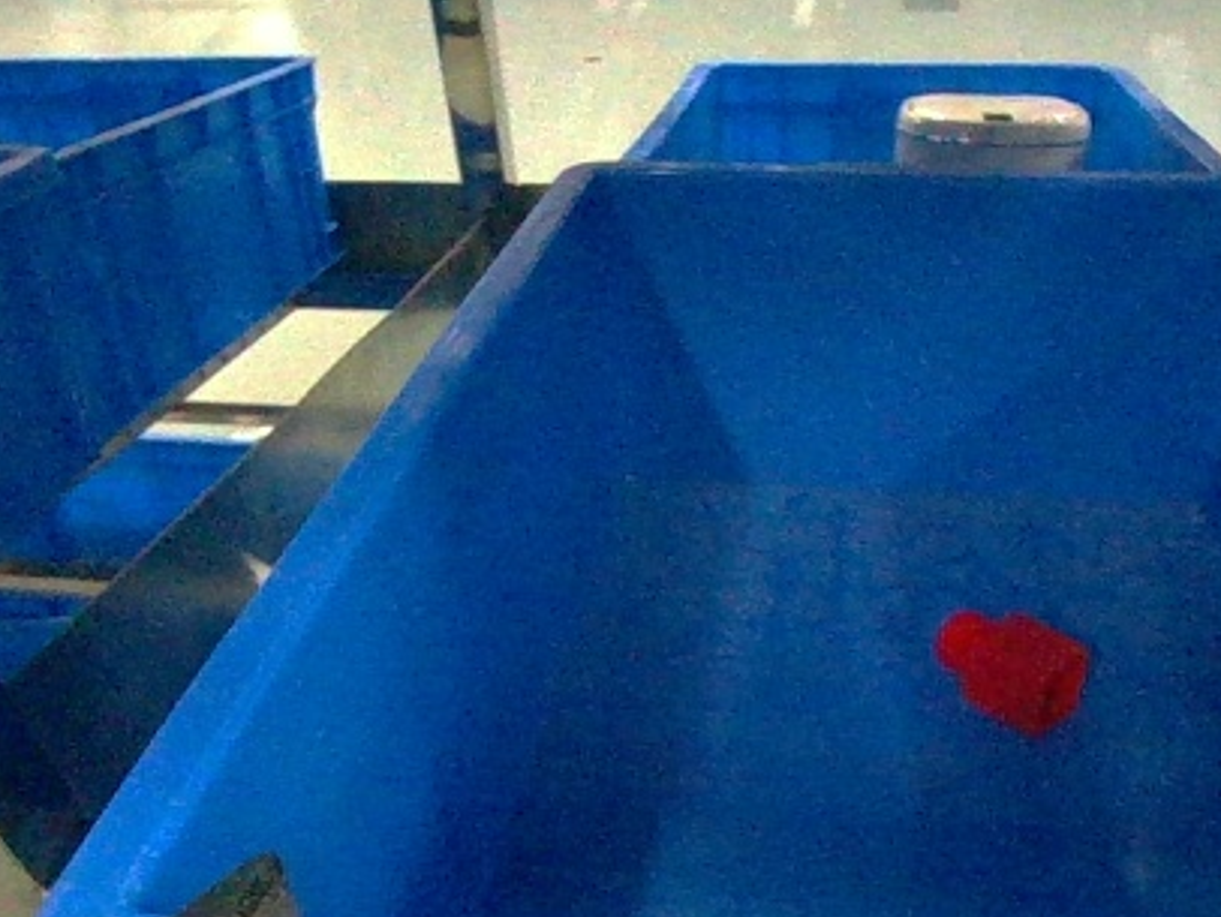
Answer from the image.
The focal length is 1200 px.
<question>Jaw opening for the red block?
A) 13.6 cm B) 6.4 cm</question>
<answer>B</answer>
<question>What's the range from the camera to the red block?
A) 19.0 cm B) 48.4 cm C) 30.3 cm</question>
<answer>B</answer>
